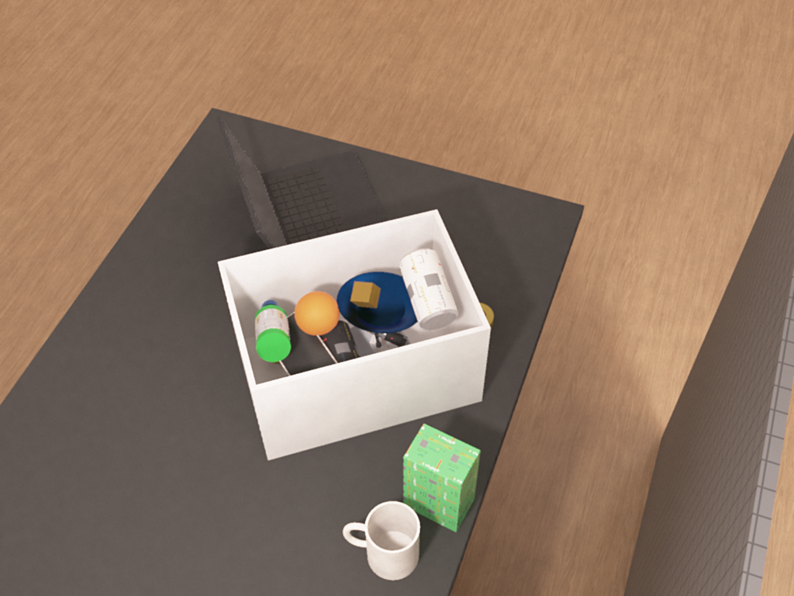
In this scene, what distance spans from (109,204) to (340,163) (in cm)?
127.6

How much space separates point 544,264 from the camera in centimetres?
187.6

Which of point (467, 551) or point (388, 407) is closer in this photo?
point (388, 407)

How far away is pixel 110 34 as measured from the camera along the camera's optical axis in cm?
353.7

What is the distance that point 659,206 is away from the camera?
3.018 meters

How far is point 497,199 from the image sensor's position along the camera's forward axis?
1979 mm

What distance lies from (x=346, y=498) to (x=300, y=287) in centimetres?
37.5

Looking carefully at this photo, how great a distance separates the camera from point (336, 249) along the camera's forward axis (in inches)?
65.19

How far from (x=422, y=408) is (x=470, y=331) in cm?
20.4

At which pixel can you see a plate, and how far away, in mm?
[388,308], 1641 mm

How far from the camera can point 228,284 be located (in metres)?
1.574

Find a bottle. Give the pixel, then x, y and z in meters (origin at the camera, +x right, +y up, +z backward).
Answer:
[272,332], at (-0.198, -0.055, -1.553)

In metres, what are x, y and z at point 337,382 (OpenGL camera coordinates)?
(-0.092, -0.131, -1.507)

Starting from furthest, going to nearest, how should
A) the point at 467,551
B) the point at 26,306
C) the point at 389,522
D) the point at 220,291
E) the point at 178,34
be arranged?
the point at 178,34, the point at 26,306, the point at 467,551, the point at 220,291, the point at 389,522

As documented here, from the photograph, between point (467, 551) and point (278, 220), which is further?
point (467, 551)

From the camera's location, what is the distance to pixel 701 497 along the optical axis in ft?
4.853

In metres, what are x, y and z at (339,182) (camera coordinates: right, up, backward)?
(-0.118, 0.235, -1.992)

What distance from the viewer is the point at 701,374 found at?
79.01 inches

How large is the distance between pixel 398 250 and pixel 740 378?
60.5cm
